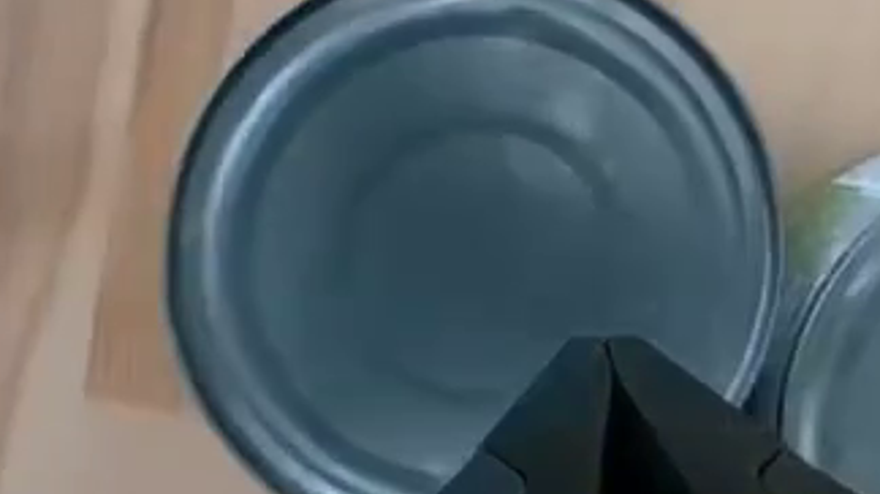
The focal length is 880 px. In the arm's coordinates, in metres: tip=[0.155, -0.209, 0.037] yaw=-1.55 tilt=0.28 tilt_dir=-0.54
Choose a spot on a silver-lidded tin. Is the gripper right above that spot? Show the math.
Silver-lidded tin: at (476, 221)
Spot straight below the gripper: (549, 304)
Gap right in the image ≈ -0.016 m
Gap up in the image ≈ 0.017 m
Image right, in the arm's axes = (cos(yaw), sin(yaw)) = (cos(-1.55), sin(-1.55)) = (0.021, -1.000)
Image up, in the arm's axes = (-sin(yaw), cos(yaw)) = (1.000, 0.021)
Move = gap right * image right + gap up * image up = -0.016 * (0.021, -1.000) + 0.017 * (1.000, 0.021) = (0.017, 0.016) m
New position = tip + move = (0.155, -0.209) + (0.017, 0.016) = (0.172, -0.193) m
Length of the move = sqrt(0.017^2 + 0.016^2) = 0.023 m
Lined up (within 0.02 m)? 0.023 >= 0.02, so no
